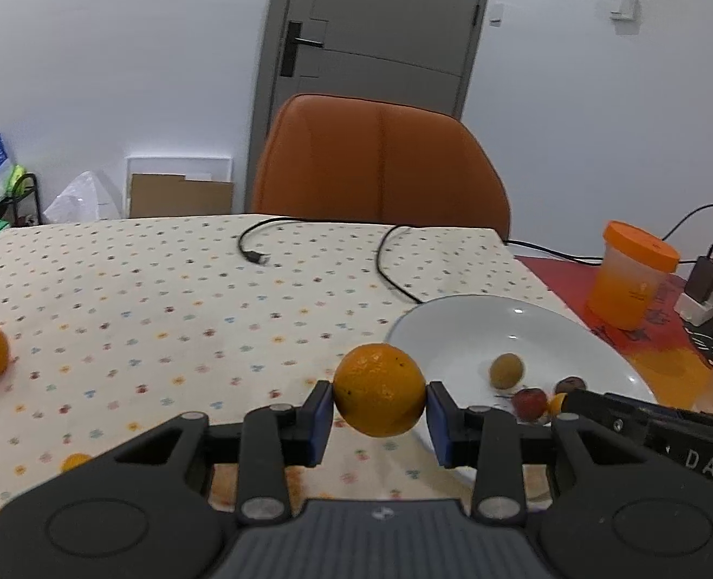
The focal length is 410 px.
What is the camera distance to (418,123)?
67.3cm

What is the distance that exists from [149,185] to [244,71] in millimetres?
584

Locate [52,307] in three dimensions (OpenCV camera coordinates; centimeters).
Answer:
(-26.2, 1.4, 27.4)

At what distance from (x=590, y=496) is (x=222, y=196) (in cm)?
165.3

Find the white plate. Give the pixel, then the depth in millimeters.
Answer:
[450,322], 297 millimeters

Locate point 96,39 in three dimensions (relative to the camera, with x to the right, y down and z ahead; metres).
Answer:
(-1.055, -0.989, 1.122)

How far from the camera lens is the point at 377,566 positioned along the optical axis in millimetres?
46

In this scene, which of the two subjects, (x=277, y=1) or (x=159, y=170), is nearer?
(x=277, y=1)

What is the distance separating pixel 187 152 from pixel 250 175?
0.939ft

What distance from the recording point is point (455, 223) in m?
0.707

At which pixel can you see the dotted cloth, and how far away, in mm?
(170, 302), 311 mm

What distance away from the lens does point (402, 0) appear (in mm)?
1328

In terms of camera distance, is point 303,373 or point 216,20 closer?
point 303,373

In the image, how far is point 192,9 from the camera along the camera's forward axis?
118.3cm

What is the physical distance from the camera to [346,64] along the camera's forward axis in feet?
4.712

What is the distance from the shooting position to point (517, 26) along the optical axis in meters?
1.194

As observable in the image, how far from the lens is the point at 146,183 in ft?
4.708

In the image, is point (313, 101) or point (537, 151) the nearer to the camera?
point (313, 101)

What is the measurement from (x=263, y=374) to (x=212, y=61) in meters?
1.504
